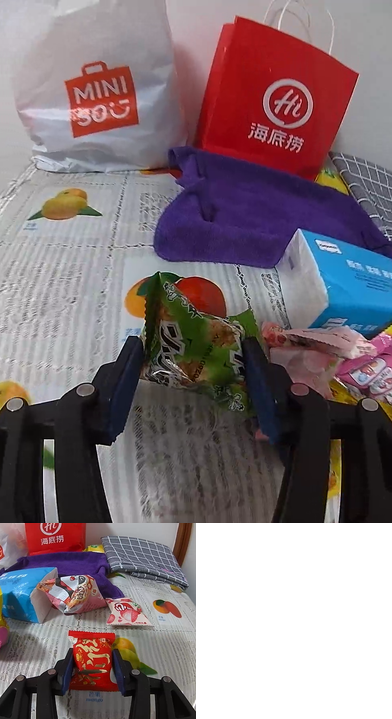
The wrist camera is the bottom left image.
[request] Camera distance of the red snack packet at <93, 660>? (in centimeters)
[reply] It's about 9.6 centimeters away.
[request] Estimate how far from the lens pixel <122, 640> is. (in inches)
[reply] Roughly 5.6 inches.
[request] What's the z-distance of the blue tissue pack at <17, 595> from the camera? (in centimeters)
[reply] 11.4 centimeters from the camera.
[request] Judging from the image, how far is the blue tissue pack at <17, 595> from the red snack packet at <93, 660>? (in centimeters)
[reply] ~12.7 centimeters
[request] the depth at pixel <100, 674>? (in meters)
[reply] Close to 0.091 meters.
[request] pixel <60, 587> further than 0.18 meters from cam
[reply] No.
